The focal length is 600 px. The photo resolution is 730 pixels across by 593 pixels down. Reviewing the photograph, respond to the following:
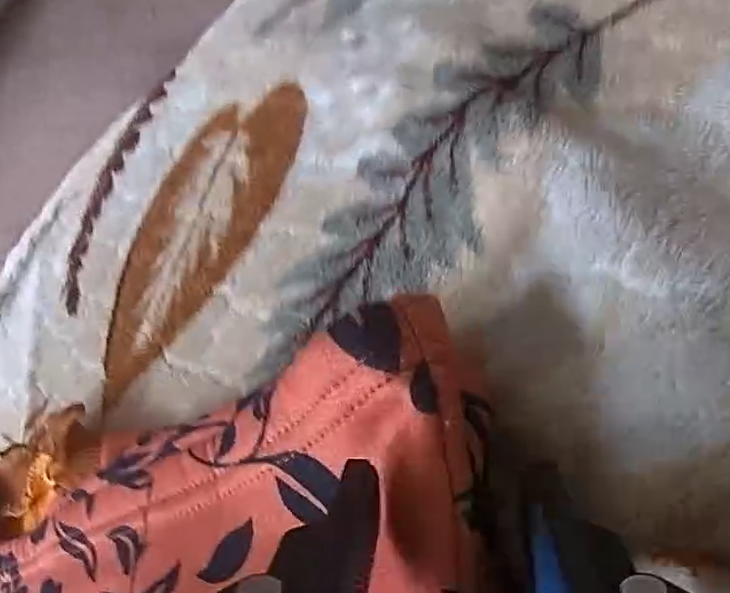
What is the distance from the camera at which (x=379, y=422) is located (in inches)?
4.92

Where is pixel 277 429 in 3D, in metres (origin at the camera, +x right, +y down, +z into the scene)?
(-0.023, 0.033, 0.150)

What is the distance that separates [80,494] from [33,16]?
369 mm

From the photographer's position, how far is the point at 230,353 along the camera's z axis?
8.70 inches

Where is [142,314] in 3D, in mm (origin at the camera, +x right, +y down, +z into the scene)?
(-106, 8, 272)

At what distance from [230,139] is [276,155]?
0.158ft

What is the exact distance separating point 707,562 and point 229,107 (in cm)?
28.8

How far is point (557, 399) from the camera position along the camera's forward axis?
12.2cm

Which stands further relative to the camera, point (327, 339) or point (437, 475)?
point (327, 339)

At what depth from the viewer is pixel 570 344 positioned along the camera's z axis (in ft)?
0.406

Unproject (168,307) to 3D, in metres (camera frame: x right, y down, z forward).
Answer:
(-0.088, 0.004, 0.259)

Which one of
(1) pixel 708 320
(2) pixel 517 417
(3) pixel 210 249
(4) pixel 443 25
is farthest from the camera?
(3) pixel 210 249

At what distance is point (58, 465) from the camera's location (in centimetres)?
23.8

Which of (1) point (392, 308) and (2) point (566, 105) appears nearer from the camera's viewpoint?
(1) point (392, 308)

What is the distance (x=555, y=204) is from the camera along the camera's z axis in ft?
0.455

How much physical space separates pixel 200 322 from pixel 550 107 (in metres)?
0.157

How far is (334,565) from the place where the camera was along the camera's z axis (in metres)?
0.088

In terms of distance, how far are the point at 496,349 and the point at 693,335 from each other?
5.2 centimetres

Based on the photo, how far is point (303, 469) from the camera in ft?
0.465

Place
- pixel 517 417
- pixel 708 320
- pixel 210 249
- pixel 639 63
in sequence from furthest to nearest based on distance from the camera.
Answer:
pixel 210 249 > pixel 639 63 > pixel 517 417 > pixel 708 320

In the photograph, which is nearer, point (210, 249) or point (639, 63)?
point (639, 63)

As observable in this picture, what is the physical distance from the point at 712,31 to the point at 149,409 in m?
0.250

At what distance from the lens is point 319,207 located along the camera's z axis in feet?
0.711
